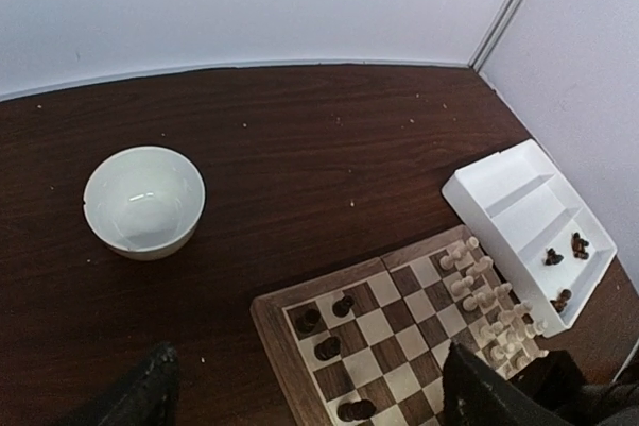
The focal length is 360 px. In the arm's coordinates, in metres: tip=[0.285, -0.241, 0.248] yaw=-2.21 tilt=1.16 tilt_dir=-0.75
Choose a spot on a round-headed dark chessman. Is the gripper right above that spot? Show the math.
Round-headed dark chessman: at (359, 410)
Where the gripper would land: (246, 413)
Error right in the picture ~ 0.091 m
Error up in the picture ~ 0.004 m
Picture right, in the arm's axes = (cos(yaw), sin(yaw)) = (cos(-2.21), sin(-2.21)) = (-0.597, -0.803)
Picture up, in the arm's axes = (-sin(yaw), cos(yaw)) = (0.803, -0.597)
Move = error right * picture right + error up * picture up = 0.091 * (-0.597, -0.803) + 0.004 * (0.803, -0.597) = (-0.051, -0.075) m
New position = tip + move = (0.285, -0.241) + (-0.051, -0.075) = (0.234, -0.316) m
Length of the move = sqrt((-0.051)**2 + (-0.075)**2) = 0.091 m
Lined up (within 0.02 m)? 0.091 >= 0.02, so no
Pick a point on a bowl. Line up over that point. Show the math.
Bowl: at (144, 194)
Where the gripper would land: (246, 413)
Error right in the picture ~ -0.130 m
Error up in the picture ~ 0.195 m
Picture right, in the arm's axes = (cos(yaw), sin(yaw)) = (cos(-2.21), sin(-2.21)) = (-0.597, -0.803)
Picture up, in the arm's axes = (-sin(yaw), cos(yaw)) = (0.803, -0.597)
Move = error right * picture right + error up * picture up = -0.130 * (-0.597, -0.803) + 0.195 * (0.803, -0.597) = (0.234, -0.012) m
New position = tip + move = (0.285, -0.241) + (0.234, -0.012) = (0.519, -0.253) m
Length of the move = sqrt(0.234**2 + (-0.012)**2) = 0.234 m
Lined up to begin with (within 0.02 m)? 0.234 >= 0.02, so no
